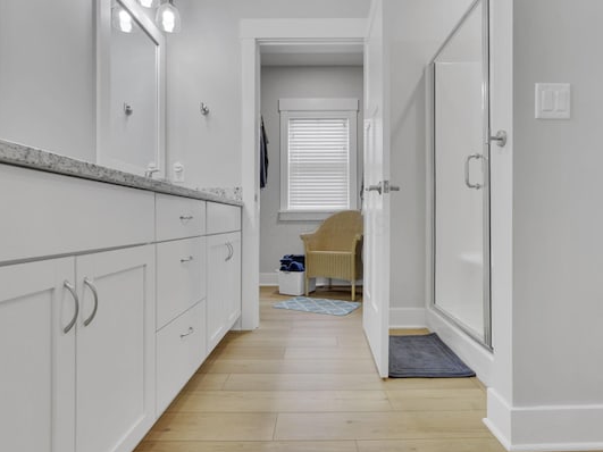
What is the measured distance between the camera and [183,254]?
1451 mm

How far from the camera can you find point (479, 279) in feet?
6.11

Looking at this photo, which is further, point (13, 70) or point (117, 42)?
point (117, 42)

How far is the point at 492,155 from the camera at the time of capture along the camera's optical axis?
4.37 ft

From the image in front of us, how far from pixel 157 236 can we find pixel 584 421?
1.48 m

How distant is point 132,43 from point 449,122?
6.08 feet

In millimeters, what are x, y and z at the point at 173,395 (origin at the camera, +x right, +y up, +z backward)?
(-441, -586, -1345)

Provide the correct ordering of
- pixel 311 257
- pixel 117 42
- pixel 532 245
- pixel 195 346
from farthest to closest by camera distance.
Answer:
pixel 311 257 → pixel 117 42 → pixel 195 346 → pixel 532 245

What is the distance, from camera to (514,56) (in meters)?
1.19

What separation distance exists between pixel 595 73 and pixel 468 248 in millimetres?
1021

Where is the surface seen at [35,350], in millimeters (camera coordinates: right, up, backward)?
(-476, -223, -708)

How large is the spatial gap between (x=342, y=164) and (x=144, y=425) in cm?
364

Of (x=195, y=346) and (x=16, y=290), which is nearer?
(x=16, y=290)

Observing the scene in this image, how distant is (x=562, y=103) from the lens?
3.91ft

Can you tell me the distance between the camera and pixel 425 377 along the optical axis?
1.76m

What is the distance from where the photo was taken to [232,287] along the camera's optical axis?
7.53ft

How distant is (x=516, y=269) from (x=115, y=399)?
3.95 feet

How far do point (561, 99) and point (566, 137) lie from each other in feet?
0.41

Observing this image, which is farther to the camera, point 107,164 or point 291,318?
point 291,318

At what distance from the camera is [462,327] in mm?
1997

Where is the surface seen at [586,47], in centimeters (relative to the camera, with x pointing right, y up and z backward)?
(92, 57, -120)

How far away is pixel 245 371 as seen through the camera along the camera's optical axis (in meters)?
1.85

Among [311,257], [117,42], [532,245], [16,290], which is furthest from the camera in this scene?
[311,257]
